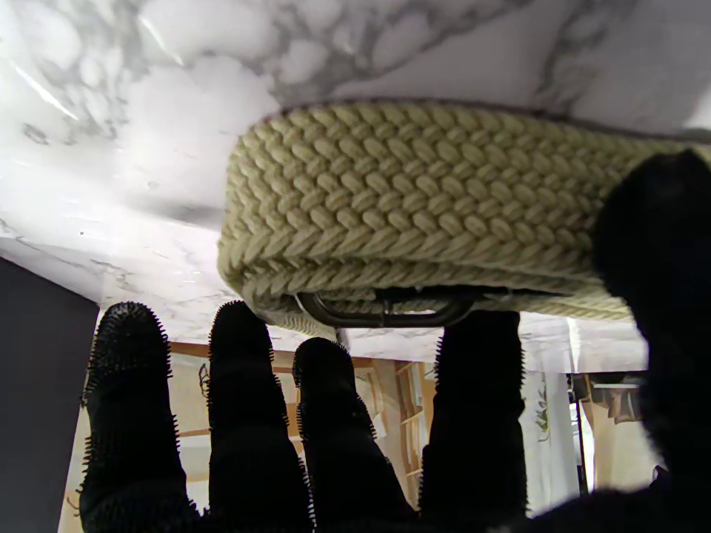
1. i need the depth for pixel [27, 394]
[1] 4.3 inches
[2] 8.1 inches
[2]
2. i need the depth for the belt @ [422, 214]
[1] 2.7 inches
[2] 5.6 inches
[1]
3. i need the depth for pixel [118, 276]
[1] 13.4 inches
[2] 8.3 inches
[2]
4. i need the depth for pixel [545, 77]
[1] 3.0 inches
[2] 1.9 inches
[1]
